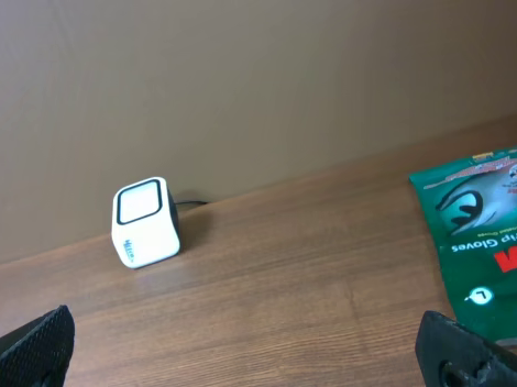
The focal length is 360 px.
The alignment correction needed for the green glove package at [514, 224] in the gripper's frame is 25.6 cm to the right and 9.4 cm down.
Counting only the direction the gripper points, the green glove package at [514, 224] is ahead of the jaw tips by 22.7 cm.
